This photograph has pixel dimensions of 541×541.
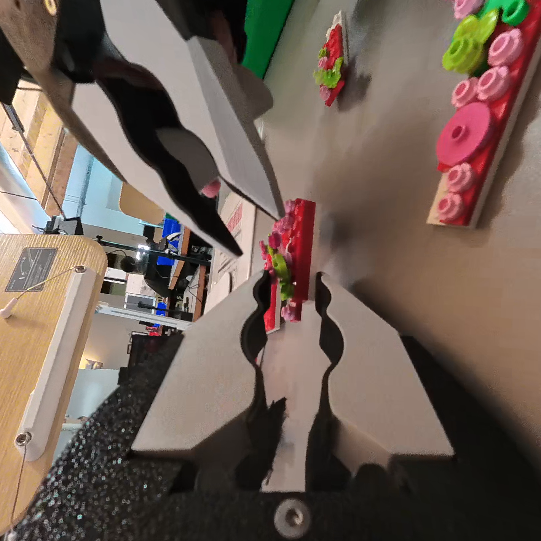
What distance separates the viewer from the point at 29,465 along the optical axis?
27.1cm

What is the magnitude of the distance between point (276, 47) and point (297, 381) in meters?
0.37

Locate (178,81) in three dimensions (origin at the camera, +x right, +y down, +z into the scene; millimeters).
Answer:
(-32, -65, 121)

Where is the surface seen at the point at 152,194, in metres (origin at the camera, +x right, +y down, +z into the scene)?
(-0.054, -0.034, 0.154)

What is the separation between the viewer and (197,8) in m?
0.12

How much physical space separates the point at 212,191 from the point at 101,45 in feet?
0.25

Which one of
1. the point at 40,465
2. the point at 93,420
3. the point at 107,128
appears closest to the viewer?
the point at 93,420

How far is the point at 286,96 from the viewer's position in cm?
29.7

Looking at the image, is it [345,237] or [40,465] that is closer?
[345,237]

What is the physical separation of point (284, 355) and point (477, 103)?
15.4 cm

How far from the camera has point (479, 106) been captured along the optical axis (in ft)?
0.28

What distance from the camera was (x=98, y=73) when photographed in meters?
0.16

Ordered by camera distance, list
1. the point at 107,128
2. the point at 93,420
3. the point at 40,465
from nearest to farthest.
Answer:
1. the point at 93,420
2. the point at 107,128
3. the point at 40,465

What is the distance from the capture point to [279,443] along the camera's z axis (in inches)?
6.88

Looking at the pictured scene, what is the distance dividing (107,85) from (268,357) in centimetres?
17.2

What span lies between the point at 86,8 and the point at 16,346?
34.0cm

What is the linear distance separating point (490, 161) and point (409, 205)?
1.32 inches

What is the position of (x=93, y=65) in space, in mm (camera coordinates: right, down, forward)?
(-77, -89, 155)

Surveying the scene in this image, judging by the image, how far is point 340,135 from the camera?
0.18 meters

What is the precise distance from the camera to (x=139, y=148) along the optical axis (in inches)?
5.85

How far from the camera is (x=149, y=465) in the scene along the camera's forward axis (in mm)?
58

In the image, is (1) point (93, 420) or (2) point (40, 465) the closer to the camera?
(1) point (93, 420)
